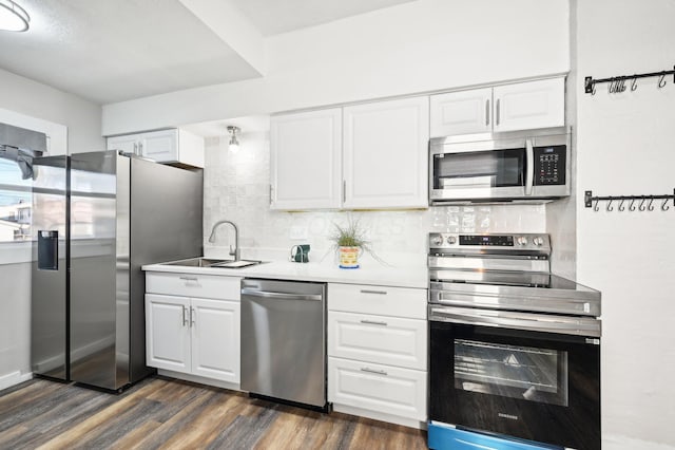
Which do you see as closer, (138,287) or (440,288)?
(440,288)

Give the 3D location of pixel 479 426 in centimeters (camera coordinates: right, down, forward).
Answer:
(74, 105, 154)

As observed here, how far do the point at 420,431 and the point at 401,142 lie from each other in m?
1.85

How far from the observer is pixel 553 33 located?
1776mm

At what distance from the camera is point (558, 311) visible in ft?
4.71

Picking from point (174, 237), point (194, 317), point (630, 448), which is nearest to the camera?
point (630, 448)

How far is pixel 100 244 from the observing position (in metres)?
2.20

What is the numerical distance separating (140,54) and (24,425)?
252cm

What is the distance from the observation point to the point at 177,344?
2.27 meters

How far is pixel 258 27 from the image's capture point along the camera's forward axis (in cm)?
231

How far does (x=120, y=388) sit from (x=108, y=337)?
1.28 feet

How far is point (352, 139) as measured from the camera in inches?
86.2

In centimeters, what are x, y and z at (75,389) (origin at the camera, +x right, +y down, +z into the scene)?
(-200, 125, 226)

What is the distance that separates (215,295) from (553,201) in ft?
7.89

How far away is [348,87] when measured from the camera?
2180 mm

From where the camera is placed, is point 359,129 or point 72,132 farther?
point 72,132

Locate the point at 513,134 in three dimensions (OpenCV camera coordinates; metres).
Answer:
(1.06, -0.54, 1.78)

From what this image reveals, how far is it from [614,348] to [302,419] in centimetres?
183

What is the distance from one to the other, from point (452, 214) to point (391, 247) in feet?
1.73

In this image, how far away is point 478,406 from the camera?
1539mm

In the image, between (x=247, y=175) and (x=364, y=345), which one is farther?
(x=247, y=175)

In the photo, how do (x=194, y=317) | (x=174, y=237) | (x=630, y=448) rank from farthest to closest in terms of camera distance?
(x=174, y=237) → (x=194, y=317) → (x=630, y=448)

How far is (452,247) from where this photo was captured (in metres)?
2.13
